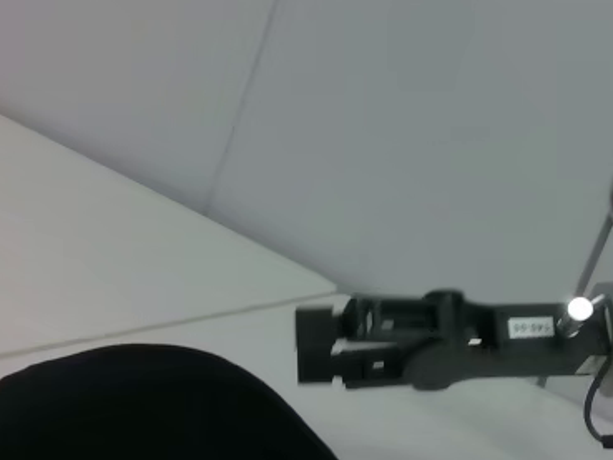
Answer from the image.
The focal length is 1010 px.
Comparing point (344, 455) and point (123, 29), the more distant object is point (123, 29).
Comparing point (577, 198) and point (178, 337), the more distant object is point (577, 198).
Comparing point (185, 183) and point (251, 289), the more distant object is point (185, 183).
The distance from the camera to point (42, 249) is 29.3 inches.
